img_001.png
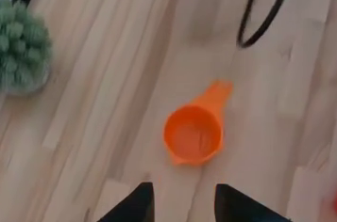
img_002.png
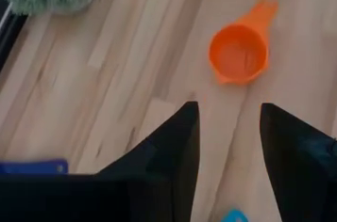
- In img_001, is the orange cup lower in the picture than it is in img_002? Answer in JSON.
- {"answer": "yes"}
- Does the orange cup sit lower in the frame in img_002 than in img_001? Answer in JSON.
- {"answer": "no"}
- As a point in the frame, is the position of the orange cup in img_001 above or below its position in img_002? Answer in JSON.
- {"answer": "below"}
